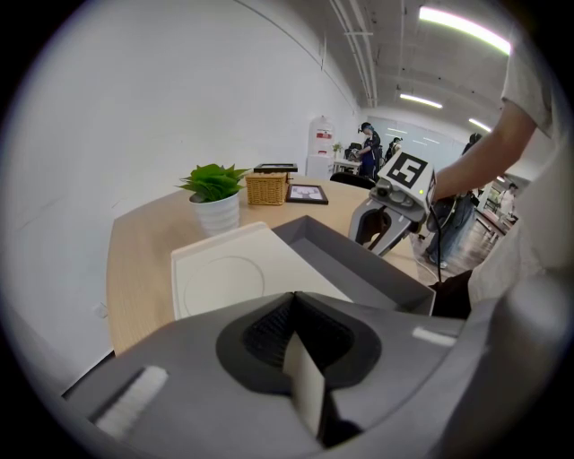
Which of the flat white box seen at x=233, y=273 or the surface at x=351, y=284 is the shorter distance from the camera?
the flat white box seen at x=233, y=273
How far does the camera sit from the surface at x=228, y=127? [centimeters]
70.2 cm
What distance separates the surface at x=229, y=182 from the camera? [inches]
9.3 in
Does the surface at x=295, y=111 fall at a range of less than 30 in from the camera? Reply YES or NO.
NO
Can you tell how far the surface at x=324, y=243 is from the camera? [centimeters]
26.2 cm
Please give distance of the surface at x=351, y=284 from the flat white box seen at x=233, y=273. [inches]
7.1 in
